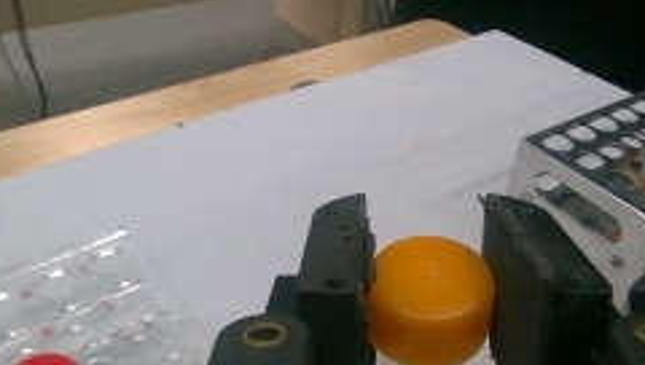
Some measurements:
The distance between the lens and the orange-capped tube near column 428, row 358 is 0.094 meters.
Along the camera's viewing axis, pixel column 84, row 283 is 0.260 meters out.
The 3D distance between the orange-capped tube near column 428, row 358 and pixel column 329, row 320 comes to 0.025 meters.
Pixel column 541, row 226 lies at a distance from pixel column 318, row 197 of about 0.335 meters.
